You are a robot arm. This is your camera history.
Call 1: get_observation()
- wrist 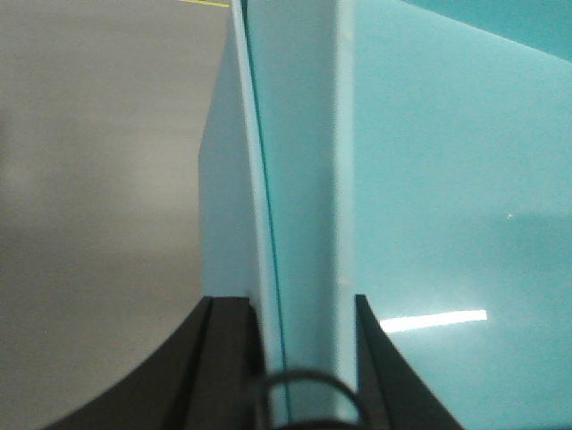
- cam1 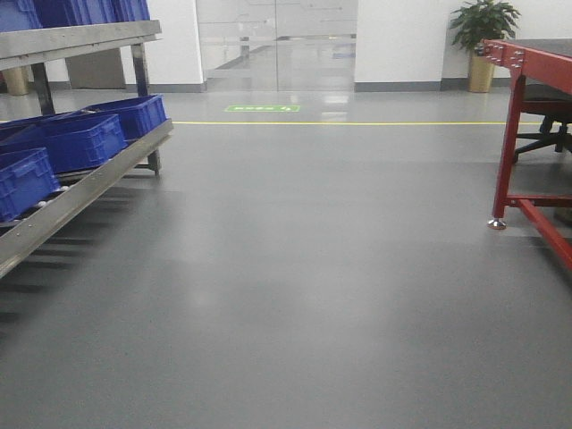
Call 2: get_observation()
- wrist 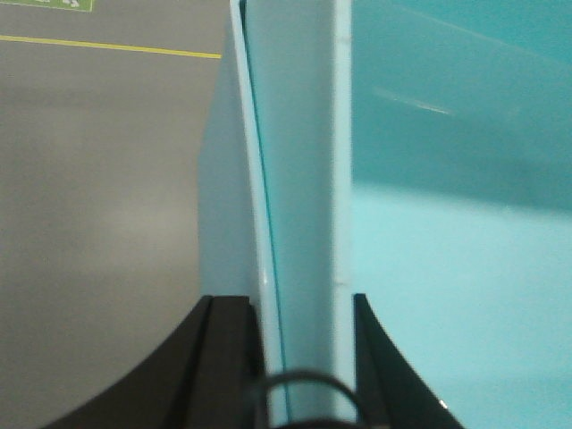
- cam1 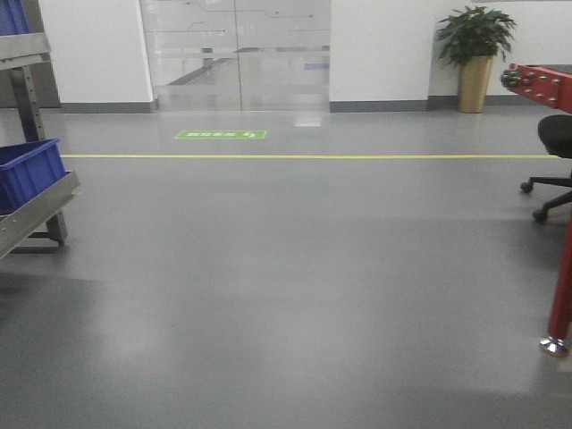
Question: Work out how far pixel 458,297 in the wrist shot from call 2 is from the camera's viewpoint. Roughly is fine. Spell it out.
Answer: Twenty-three centimetres.

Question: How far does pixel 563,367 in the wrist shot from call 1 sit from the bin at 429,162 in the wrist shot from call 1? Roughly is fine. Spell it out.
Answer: Thirteen centimetres.

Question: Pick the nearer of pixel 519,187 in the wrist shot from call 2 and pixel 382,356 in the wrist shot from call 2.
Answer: Pixel 382,356 in the wrist shot from call 2.

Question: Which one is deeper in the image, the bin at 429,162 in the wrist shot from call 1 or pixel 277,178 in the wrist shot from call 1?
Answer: The bin at 429,162 in the wrist shot from call 1.

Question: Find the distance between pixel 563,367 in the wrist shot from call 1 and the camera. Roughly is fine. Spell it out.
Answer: Twenty-four centimetres.

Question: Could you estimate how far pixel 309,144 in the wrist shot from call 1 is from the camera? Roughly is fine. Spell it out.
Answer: Ten centimetres.

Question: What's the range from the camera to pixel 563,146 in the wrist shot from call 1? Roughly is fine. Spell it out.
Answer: Twenty-six centimetres.

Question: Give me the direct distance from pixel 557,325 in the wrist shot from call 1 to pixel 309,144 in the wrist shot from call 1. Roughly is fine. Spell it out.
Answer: Twenty-two centimetres.

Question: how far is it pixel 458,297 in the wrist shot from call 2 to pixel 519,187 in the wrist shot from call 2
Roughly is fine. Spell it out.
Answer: Eight centimetres.

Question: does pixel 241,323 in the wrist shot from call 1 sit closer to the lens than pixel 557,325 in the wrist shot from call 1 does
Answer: Yep.

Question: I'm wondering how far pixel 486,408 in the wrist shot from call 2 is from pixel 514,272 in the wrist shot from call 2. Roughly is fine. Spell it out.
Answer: Seven centimetres.

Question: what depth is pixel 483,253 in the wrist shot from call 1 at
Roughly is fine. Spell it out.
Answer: Twenty-two centimetres.

